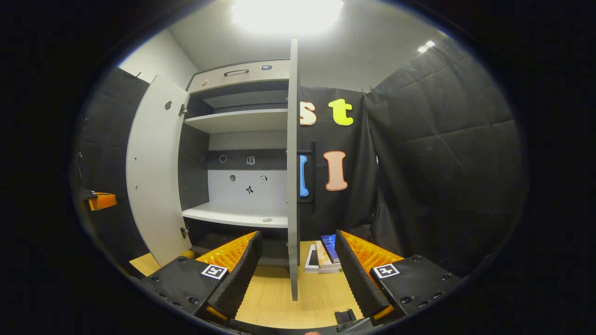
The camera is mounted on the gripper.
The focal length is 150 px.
Is it the surface at <188, 96> or the surface at <418, 128> that's farther from the camera?
Answer: the surface at <418, 128>
Depth reading at the surface at <394, 100>?
Answer: 73.0 centimeters
checking depth order, the surface at <306, 98> or the surface at <266, 86> nearer the camera?
Answer: the surface at <266, 86>
